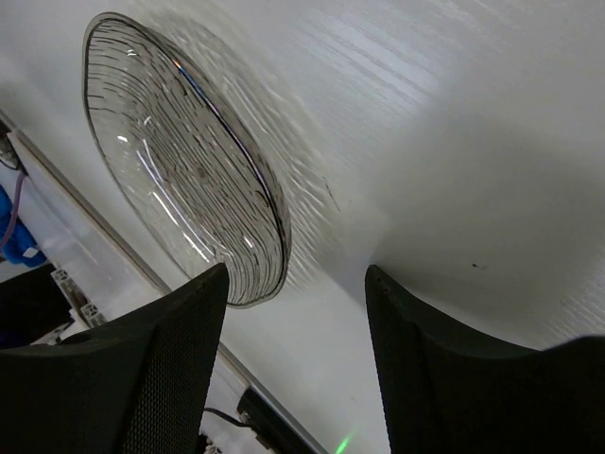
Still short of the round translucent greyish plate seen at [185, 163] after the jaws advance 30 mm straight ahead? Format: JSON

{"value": true}

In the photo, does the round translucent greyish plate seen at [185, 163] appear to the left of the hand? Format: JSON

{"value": true}

